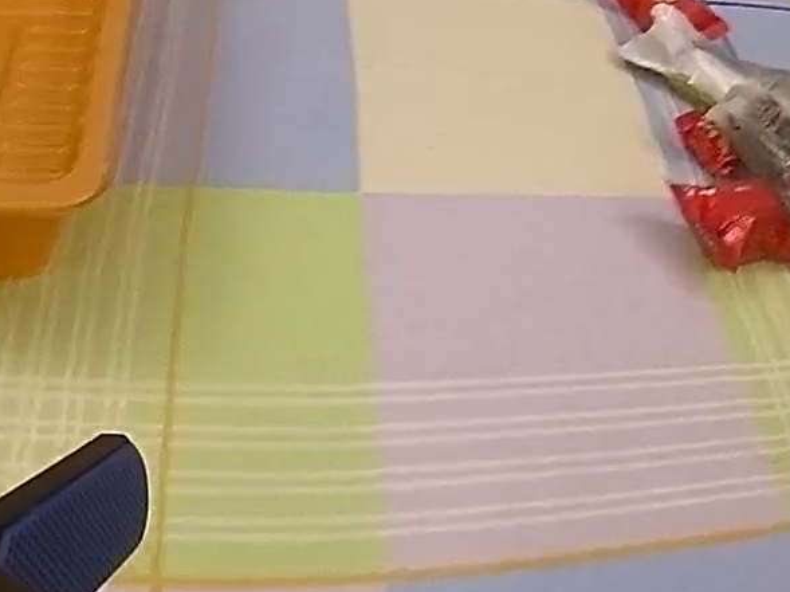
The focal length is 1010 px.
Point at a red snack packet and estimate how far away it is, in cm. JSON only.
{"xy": [735, 220], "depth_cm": 41.3}
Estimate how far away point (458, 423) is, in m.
0.347
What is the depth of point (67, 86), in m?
0.431
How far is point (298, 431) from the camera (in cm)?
33.1
